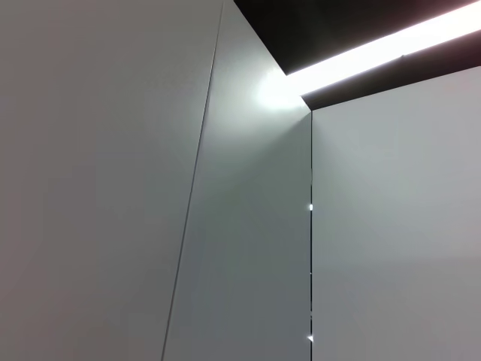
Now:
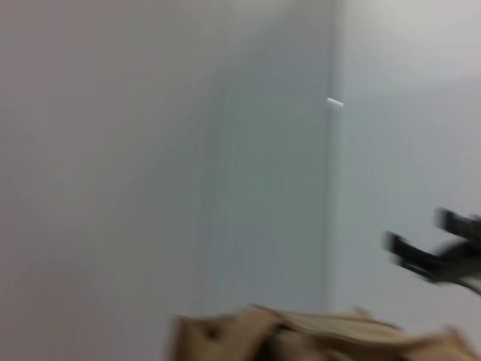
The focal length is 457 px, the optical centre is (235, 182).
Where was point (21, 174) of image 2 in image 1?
out of view
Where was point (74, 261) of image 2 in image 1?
out of view
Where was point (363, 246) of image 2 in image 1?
out of view
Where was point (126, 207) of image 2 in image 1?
out of view
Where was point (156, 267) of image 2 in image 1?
out of view
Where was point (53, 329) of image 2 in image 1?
out of view
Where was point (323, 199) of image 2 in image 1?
out of view
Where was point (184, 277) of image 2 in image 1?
out of view
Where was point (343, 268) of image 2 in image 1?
out of view
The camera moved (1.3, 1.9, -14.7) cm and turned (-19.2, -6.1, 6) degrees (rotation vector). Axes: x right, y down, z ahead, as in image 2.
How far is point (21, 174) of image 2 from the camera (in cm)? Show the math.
Same point in image 1: out of view, so can't triangulate
Estimated depth ~ 47.5 cm
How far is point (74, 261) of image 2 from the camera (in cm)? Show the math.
Same point in image 1: out of view, so can't triangulate
Estimated depth ~ 51.3 cm
